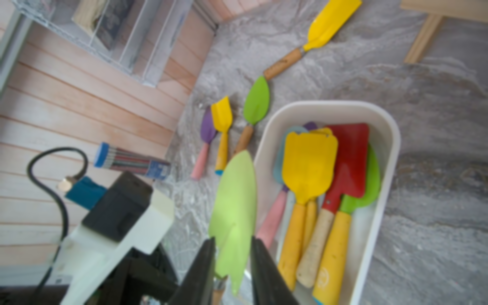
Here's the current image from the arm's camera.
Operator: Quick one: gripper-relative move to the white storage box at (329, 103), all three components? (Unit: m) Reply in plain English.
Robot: Go 0.124 m to the right, 0.039 m up and 0.165 m forward.
